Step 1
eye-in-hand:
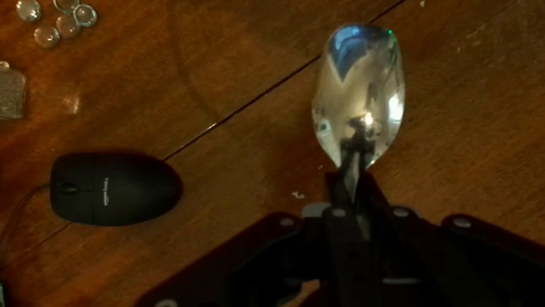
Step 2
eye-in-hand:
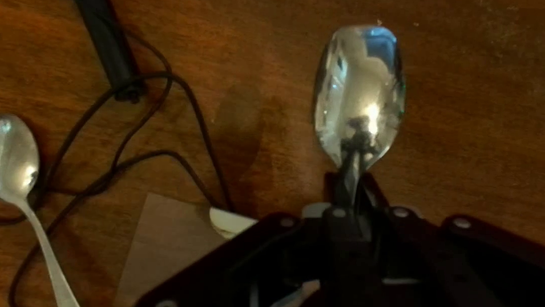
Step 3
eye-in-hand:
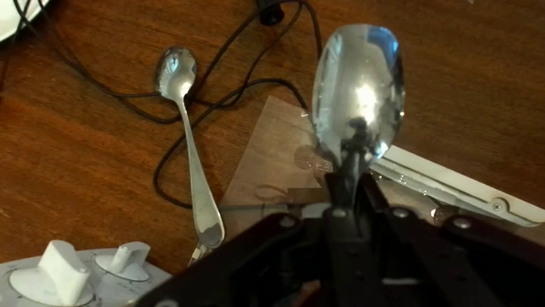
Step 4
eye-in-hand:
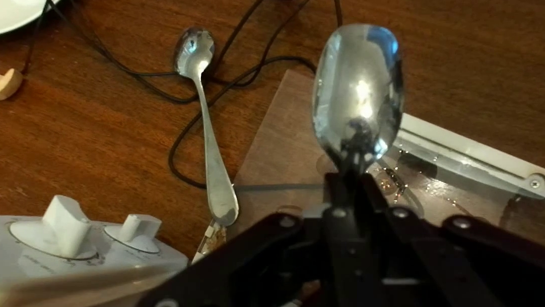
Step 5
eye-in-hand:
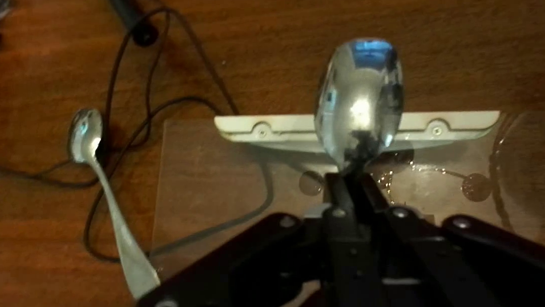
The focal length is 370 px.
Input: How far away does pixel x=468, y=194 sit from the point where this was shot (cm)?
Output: 26.6
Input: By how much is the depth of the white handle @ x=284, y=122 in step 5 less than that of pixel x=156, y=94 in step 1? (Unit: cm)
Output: 5.9
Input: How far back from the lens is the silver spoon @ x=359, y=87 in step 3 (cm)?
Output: 14.9
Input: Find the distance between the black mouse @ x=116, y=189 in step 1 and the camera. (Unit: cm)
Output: 29.4
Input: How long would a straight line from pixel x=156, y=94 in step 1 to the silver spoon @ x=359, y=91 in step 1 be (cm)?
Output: 22.0
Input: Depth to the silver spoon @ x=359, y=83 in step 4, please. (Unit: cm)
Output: 15.2
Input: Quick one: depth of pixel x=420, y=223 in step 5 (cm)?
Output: 12.1
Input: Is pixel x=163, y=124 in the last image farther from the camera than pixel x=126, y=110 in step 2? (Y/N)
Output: Y
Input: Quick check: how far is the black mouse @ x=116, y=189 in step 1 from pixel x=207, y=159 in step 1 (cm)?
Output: 7.7
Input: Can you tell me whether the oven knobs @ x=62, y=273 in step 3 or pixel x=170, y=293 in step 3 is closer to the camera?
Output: pixel x=170, y=293 in step 3
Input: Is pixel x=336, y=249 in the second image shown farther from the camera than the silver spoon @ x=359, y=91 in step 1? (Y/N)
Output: N
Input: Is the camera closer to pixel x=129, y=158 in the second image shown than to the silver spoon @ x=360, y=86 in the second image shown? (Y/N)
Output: N
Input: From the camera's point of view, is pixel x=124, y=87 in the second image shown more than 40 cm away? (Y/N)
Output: N
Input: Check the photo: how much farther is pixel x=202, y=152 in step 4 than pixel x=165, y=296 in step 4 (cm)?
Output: 24.7
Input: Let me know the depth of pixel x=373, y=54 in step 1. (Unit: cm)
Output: 15.5
